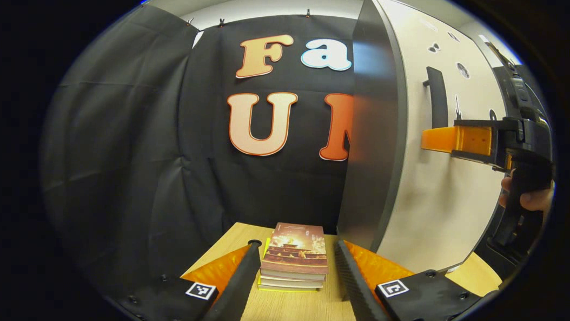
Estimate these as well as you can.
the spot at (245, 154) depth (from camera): 79.3 centimeters
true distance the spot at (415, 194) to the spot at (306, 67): 76.8 centimeters
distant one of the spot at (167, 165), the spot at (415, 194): The spot at (167, 165)
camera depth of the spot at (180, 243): 70.4 centimeters
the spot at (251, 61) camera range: 74.7 centimeters
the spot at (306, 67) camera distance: 71.6 centimeters
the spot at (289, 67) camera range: 72.8 centimeters
